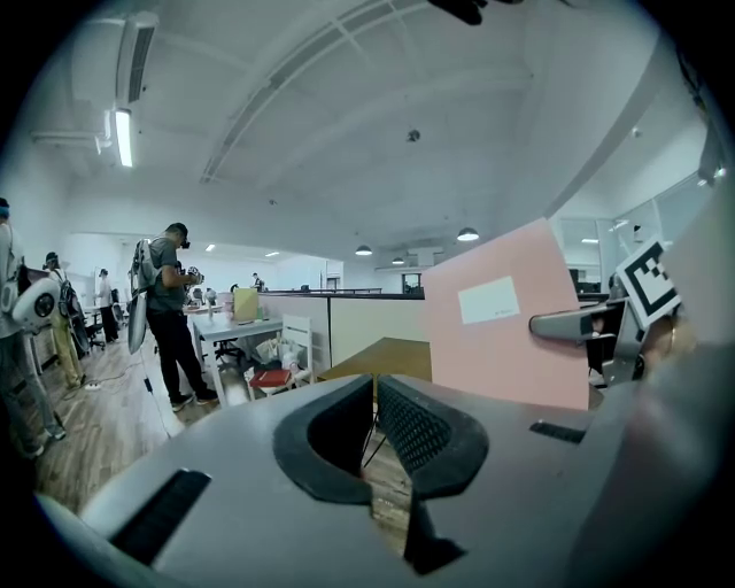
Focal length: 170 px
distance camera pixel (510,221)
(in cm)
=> approximately 330.8 cm
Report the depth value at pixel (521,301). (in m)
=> approximately 0.195 m
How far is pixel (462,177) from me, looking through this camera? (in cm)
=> approximately 310.8 cm
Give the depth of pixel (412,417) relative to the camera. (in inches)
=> approximately 2.9 in
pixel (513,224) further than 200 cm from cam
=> yes
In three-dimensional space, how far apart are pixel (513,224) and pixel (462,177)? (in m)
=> approximately 1.603 m
